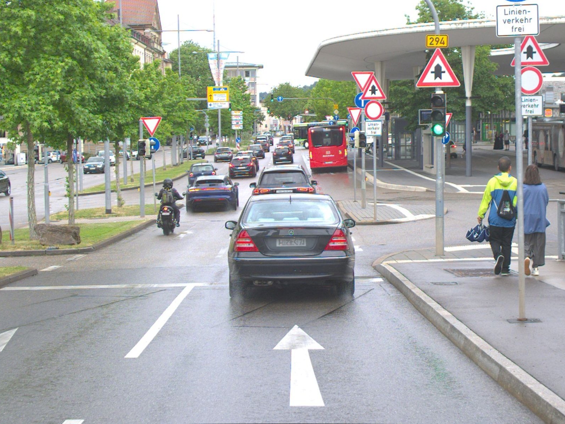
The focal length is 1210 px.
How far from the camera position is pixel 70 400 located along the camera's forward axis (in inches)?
352

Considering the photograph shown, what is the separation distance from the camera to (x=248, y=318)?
14235 millimetres

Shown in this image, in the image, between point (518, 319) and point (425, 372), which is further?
point (518, 319)

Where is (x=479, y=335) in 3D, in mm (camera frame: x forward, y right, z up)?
(11579, 1879, -1174)

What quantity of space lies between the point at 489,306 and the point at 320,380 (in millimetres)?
4292

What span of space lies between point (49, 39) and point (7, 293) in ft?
43.2

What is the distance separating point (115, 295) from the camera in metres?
17.4

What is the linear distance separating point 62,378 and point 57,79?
65.3 ft

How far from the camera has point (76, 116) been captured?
31.4 m

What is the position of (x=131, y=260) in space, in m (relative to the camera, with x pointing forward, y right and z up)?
(24.54, -3.07, -0.97)

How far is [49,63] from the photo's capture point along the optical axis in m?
29.2

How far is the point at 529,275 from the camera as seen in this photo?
57.3ft

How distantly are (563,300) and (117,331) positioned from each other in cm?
516

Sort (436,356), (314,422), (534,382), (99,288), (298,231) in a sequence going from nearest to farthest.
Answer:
(314,422) → (534,382) → (436,356) → (298,231) → (99,288)

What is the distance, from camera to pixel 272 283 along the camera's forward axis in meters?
15.1

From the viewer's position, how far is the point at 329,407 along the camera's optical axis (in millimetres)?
8474

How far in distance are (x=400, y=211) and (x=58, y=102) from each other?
48.4 feet

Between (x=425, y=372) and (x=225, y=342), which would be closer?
(x=425, y=372)

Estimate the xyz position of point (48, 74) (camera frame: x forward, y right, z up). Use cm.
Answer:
(2889, -558, 327)

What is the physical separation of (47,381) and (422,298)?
22.1ft

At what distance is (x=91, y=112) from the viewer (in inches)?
1221

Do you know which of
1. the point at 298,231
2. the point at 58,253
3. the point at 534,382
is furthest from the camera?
the point at 58,253

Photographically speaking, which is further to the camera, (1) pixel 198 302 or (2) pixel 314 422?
(1) pixel 198 302
